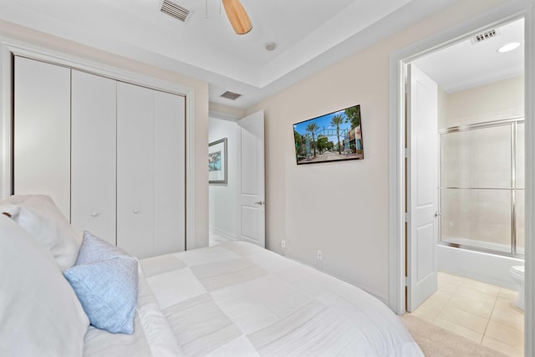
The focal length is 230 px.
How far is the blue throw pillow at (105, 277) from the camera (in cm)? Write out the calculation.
Edges: (99, 237), (100, 329)
Physical size ≈ 31.3 cm
Apparent size = √((100 − 99)² + (329 − 237)²) = 92 px
Distance from the camera = focal length × physical size ÷ apparent size = 230 × 31.3 ÷ 92 = 78.2 cm
